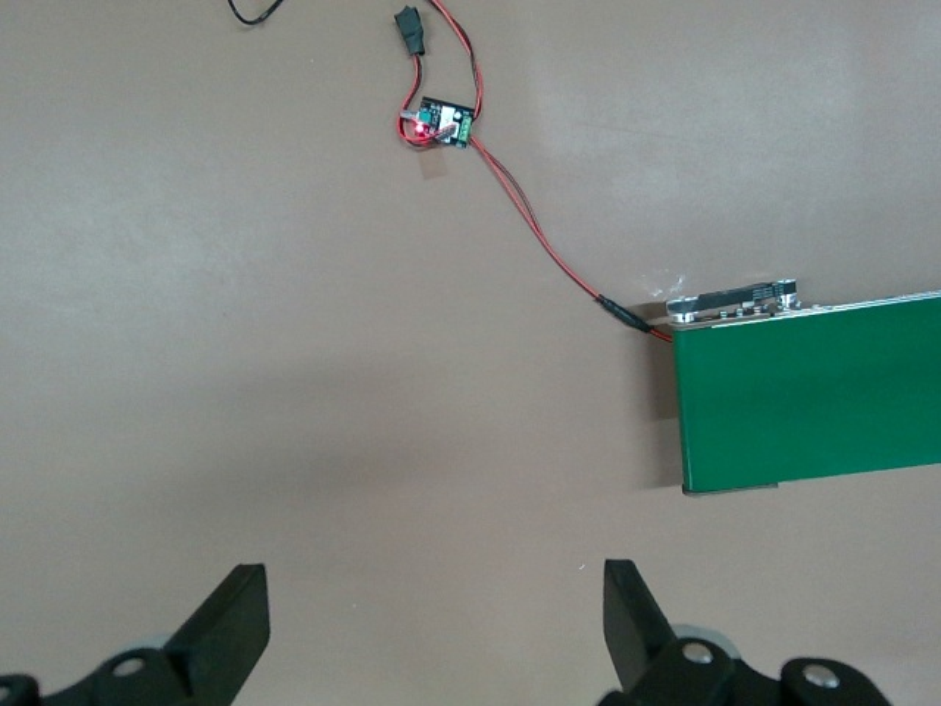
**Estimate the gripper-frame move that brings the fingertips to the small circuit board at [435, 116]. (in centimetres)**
Estimate: 2.6 centimetres left, 24.9 centimetres up and 37.1 centimetres forward.

